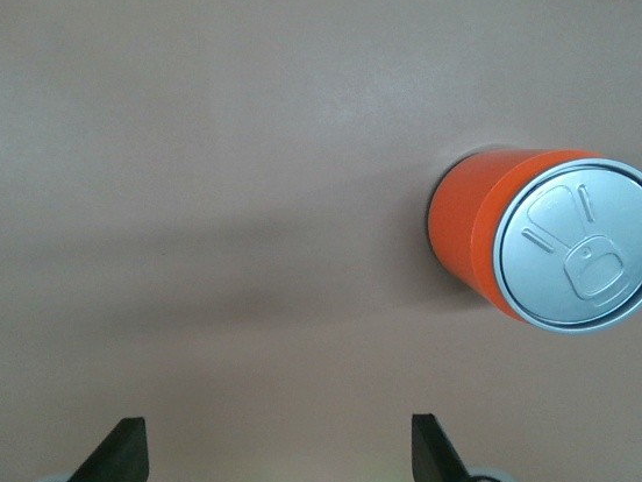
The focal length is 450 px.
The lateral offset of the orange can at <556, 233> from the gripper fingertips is 233mm right.
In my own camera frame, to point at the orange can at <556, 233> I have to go up.
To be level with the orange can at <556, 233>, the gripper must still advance 241mm.
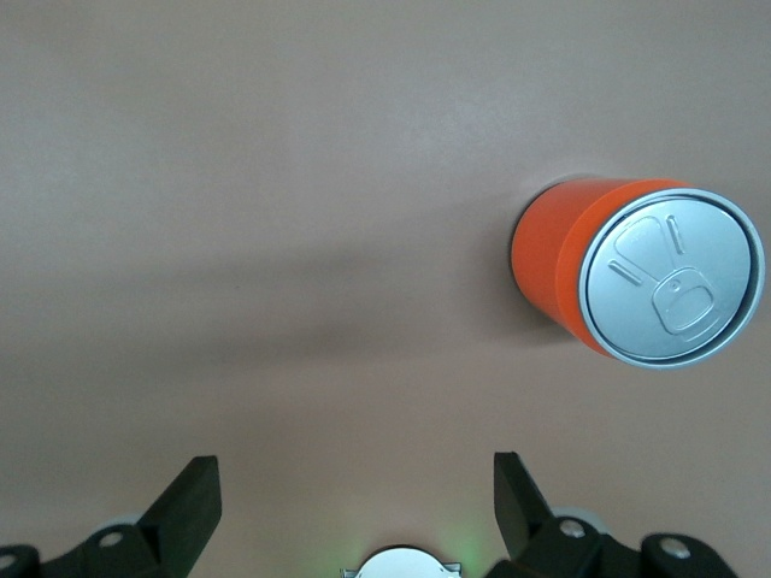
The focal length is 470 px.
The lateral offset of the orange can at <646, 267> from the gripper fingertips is 236mm right.
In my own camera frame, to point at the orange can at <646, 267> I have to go up.
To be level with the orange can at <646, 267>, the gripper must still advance 242mm.
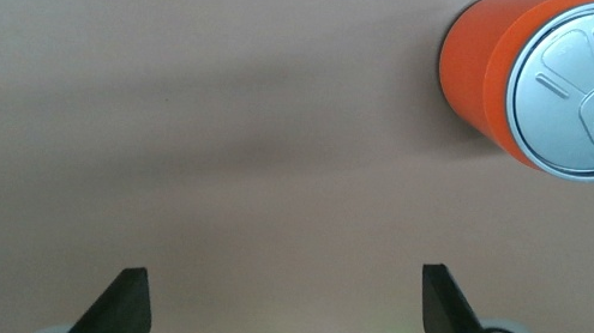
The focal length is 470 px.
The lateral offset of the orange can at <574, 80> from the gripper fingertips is 236mm right.
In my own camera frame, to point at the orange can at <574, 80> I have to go up.
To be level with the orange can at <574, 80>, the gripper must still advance 242mm.
